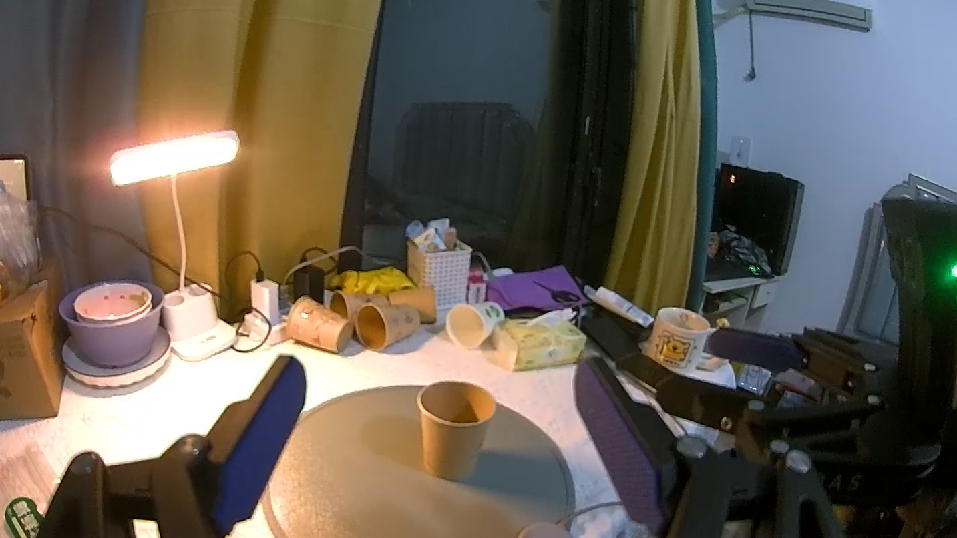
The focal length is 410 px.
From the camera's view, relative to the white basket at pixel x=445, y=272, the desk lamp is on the left.
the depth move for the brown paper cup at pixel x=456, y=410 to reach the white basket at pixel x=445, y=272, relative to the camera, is farther
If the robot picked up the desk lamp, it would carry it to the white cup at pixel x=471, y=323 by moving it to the right in the frame.
